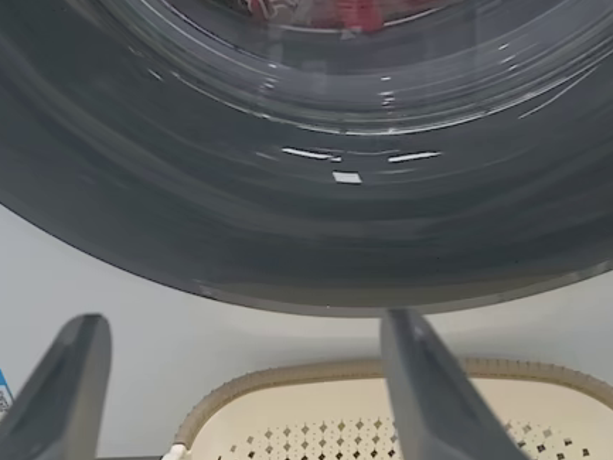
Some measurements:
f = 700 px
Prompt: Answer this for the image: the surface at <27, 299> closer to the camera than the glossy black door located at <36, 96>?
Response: No

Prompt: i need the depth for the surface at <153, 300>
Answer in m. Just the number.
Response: 0.390

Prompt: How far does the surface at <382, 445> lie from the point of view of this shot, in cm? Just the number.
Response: 46.0

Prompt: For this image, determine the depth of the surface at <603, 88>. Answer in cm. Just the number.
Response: 30.2

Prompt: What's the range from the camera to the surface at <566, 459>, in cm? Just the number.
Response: 43.6

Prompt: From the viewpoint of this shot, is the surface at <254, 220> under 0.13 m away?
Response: No

